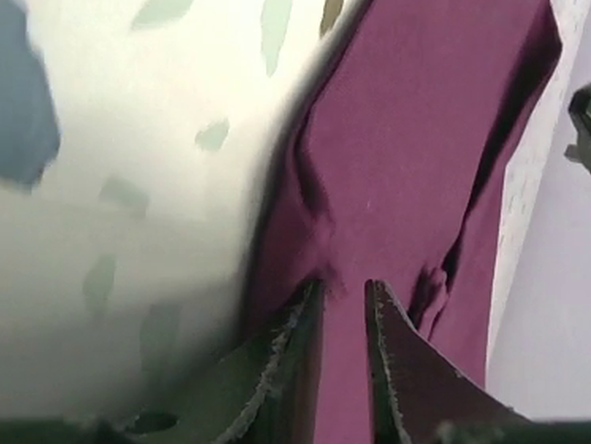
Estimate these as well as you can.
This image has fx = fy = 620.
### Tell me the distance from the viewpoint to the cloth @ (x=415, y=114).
approx. 18.5 cm

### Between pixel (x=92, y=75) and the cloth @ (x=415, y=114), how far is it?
approx. 12.6 cm

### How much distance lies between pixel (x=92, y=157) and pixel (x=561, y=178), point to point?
approx. 81.5 cm

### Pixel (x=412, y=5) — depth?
approx. 15.4 cm

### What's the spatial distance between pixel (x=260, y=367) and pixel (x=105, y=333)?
approx. 2.3 cm

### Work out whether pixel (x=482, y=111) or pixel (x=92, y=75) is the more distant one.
pixel (x=482, y=111)

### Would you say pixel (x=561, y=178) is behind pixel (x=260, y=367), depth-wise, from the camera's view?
yes

